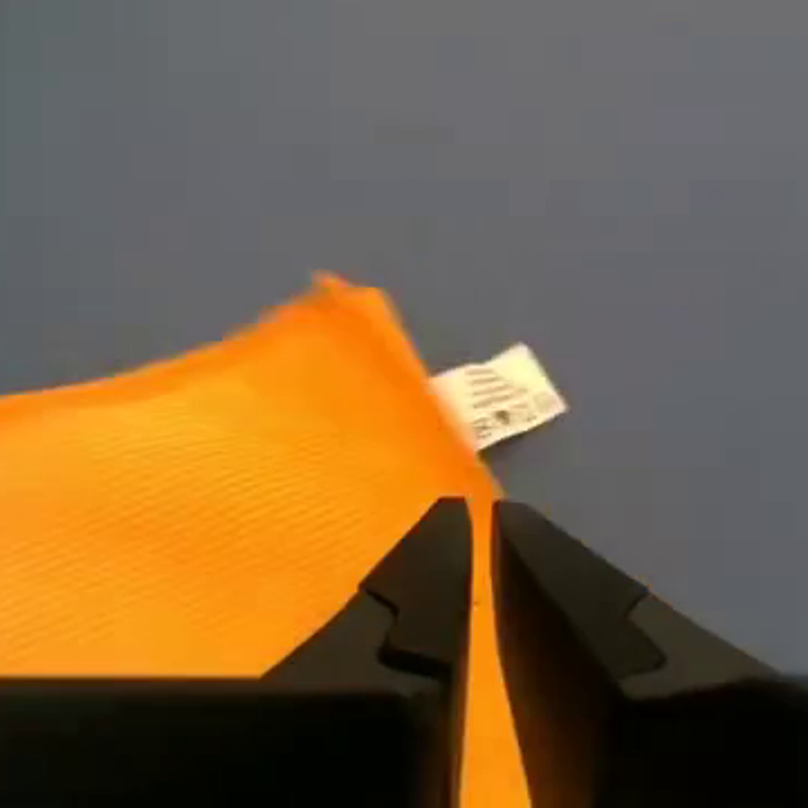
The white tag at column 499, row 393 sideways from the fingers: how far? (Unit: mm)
right: 14 mm
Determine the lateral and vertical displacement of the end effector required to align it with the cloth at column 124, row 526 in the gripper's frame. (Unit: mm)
left: 72 mm, down: 24 mm
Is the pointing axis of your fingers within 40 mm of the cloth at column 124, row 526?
no
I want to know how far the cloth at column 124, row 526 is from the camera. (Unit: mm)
around 157 mm
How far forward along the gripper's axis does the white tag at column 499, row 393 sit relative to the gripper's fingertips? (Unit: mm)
around 85 mm
